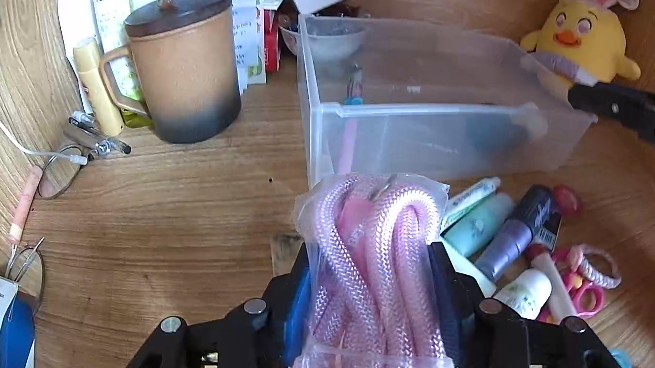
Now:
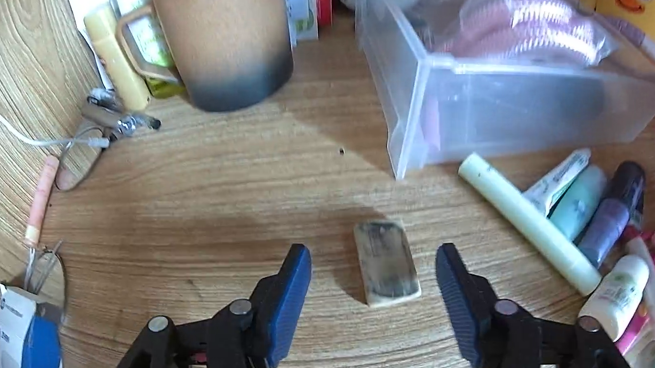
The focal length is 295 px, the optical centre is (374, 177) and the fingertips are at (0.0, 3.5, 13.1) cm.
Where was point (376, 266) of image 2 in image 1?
[284, 268]
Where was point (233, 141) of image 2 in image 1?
[187, 168]
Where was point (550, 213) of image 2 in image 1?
[444, 233]
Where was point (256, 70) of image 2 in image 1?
[208, 112]
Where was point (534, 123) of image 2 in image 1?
[443, 156]
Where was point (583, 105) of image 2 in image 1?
[496, 138]
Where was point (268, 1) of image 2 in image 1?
[219, 54]
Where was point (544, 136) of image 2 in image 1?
[455, 167]
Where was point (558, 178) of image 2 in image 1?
[457, 203]
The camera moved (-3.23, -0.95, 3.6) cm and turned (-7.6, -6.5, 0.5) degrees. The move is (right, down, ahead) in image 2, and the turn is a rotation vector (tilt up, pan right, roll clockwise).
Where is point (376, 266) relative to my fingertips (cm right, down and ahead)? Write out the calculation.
In image 1: (284, 268)
Lens distortion: too large to triangulate
Depth: about 12.6 cm
Right of the camera = (x - centre x) * depth / focal length = (376 - 374) * 12.6 / 295 = 0.1 cm
Down from the camera = (y - centre y) * depth / focal length = (266 - 177) * 12.6 / 295 = 3.8 cm
From the fingertips = (right, down, depth) - fingertips = (0.1, 3.8, 12.6) - (0.0, 3.5, 13.1) = (0.1, 0.3, -0.5) cm
Between the fingers? yes
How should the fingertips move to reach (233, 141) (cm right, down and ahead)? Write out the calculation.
In image 1: (187, 168)
Lens distortion: too large to triangulate
Depth: about 17.5 cm
Right of the camera: about -9.2 cm
Down from the camera: about -2.4 cm
From the fingertips = (right, down, depth) - fingertips = (-9.2, -2.4, 17.5) - (0.0, 3.5, 13.1) = (-9.2, -5.9, 4.4) cm
Between the fingers? no
